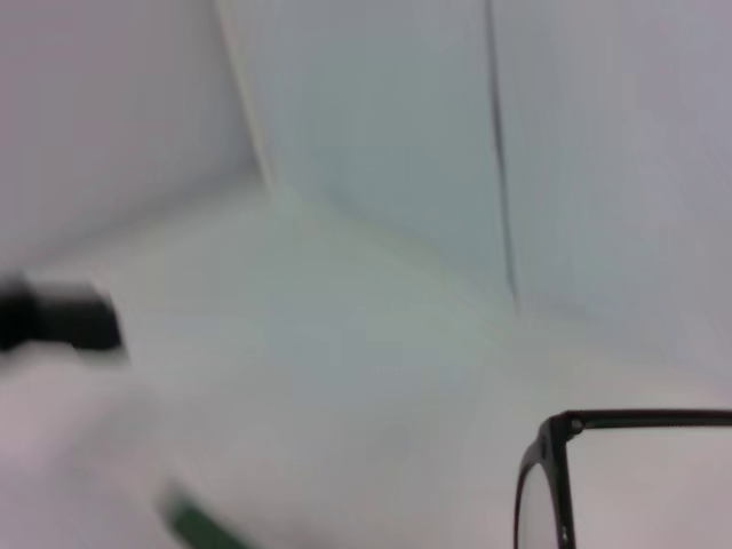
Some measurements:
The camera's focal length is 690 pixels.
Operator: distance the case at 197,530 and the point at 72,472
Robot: approx. 13.3 centimetres
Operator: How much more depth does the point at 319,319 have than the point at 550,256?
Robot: approx. 11.1 centimetres
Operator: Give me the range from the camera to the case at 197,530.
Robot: approx. 46.6 centimetres
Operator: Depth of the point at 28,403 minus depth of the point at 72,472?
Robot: approx. 9.3 centimetres
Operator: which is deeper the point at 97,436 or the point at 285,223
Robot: the point at 285,223
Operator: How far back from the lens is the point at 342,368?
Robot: approx. 60.9 centimetres
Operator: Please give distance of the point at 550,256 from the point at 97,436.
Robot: approx. 40.1 centimetres
